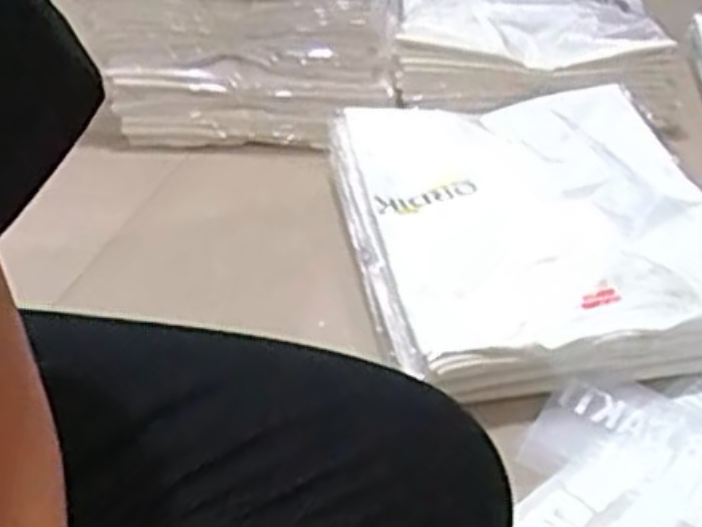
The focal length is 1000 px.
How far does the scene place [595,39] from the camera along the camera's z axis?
1.02m

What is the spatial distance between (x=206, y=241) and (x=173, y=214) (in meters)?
0.05

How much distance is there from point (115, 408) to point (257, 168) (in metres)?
0.59

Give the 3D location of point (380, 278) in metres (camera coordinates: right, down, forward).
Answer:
(0.022, 0.011, 0.755)

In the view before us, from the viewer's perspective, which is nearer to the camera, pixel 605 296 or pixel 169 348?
pixel 169 348

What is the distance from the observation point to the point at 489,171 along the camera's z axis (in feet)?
2.72

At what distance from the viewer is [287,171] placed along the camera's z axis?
1004 millimetres

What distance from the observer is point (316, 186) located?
989 millimetres

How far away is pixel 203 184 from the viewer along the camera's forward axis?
3.433 feet

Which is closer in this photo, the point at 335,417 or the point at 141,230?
the point at 335,417

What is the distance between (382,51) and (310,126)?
0.330 feet

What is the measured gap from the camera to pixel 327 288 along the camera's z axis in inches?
39.32

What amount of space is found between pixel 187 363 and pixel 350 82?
0.54m

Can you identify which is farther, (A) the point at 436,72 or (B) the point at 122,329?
(A) the point at 436,72

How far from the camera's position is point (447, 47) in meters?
1.05

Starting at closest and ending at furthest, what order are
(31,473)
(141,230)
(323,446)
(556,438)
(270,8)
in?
1. (31,473)
2. (323,446)
3. (556,438)
4. (270,8)
5. (141,230)

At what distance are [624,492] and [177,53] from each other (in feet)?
2.02

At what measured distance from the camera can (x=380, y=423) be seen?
0.48m

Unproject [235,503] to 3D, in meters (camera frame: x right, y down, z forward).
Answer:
(-0.049, 0.103, 0.429)

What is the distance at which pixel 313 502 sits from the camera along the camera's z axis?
438 mm

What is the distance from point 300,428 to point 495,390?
0.860 ft

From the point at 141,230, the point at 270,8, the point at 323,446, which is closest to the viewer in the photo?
the point at 323,446

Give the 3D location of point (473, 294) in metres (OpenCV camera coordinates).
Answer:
(0.085, 0.022, 0.700)
